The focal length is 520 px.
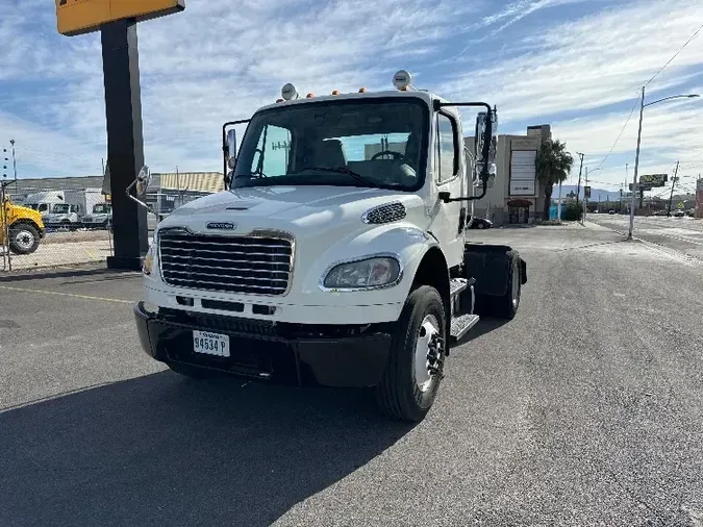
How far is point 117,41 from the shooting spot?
41.8 feet

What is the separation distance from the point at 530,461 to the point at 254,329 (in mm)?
1992

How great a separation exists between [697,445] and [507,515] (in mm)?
1744

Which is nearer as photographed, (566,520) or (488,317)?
(566,520)

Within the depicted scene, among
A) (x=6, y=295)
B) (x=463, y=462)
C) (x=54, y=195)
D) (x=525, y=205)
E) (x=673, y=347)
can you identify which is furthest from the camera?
(x=525, y=205)

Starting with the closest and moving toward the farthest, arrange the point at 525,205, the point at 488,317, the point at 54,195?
the point at 488,317
the point at 54,195
the point at 525,205

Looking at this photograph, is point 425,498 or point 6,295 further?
point 6,295

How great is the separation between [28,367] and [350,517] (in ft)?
13.6

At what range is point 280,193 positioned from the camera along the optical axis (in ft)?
13.6

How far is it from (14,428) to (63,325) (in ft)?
11.8

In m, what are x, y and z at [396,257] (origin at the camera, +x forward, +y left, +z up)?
(3.50, -0.30, 0.04)

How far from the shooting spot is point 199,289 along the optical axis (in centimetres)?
369

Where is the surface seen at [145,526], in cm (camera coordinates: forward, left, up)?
(269, 106, -136)

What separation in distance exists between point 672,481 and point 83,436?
3879 millimetres

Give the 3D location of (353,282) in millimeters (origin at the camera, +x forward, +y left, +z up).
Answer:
(3355, -13, -124)

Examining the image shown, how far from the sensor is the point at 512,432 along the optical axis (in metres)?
3.79

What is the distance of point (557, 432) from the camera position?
3.80 metres

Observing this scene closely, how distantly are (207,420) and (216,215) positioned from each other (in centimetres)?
159

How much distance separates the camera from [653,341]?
6.40 metres

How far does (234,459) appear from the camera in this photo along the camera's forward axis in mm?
3393

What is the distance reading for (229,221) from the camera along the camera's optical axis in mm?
3529

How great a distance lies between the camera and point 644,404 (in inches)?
171

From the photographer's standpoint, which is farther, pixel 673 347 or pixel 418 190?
pixel 673 347
